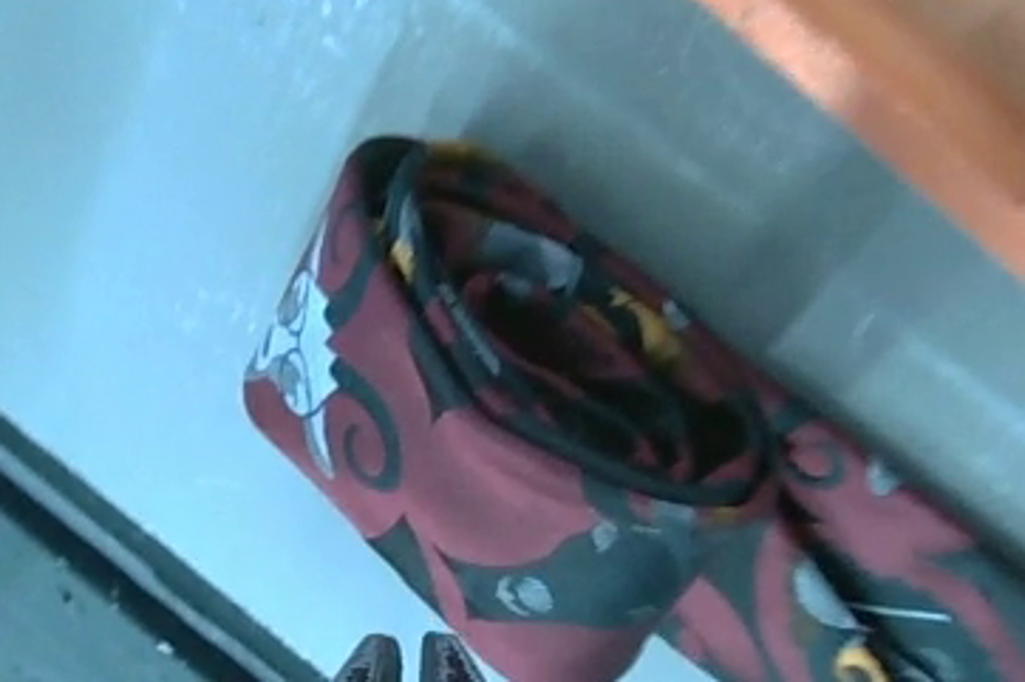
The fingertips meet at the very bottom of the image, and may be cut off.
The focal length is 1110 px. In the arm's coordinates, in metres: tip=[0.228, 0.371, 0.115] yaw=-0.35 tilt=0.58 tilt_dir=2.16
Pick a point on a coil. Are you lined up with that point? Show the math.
Coil: pixel (522, 448)
Going straight down, the gripper lands at: (518, 532)
Offset right in the image ~ -0.001 m
Offset up in the image ~ 0.015 m
Image right, in the arm's axes = (cos(yaw), sin(yaw)) = (cos(-0.35), sin(-0.35)) = (0.939, -0.343)
Image up, in the arm's axes = (-sin(yaw), cos(yaw)) = (0.343, 0.939)
Move = offset right * image right + offset up * image up = -0.001 * (0.939, -0.343) + 0.015 * (0.343, 0.939) = (0.004, 0.014) m
New position = tip + move = (0.228, 0.371) + (0.004, 0.014) = (0.232, 0.385) m
Distance to move = sqrt(0.004**2 + 0.014**2) = 0.015 m
Lined up (within 0.02 m)? 0.015 < 0.02, so yes
